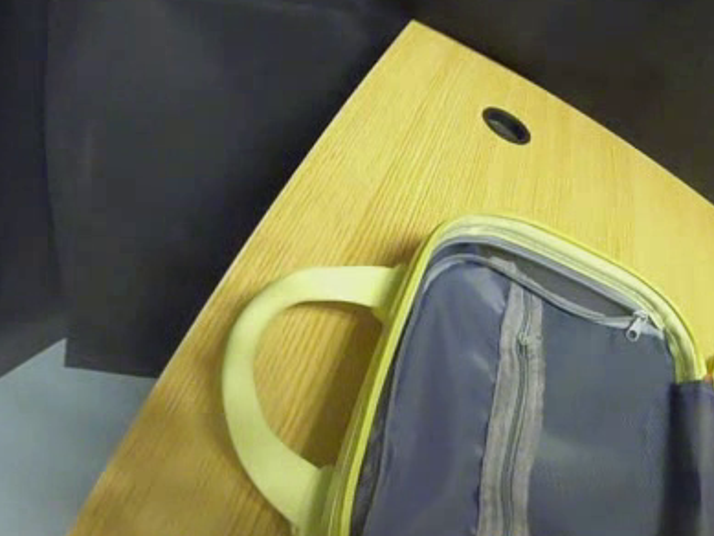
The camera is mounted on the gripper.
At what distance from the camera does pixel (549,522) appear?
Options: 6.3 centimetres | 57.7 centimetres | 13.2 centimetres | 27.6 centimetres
27.6 centimetres
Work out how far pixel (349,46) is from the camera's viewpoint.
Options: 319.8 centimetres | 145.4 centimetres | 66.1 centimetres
66.1 centimetres
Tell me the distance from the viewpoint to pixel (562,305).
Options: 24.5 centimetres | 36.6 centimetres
36.6 centimetres
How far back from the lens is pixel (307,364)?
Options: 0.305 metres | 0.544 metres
0.305 metres
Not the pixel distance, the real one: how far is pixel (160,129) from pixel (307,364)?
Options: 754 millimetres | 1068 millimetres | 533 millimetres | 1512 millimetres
533 millimetres
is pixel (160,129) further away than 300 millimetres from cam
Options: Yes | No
Yes
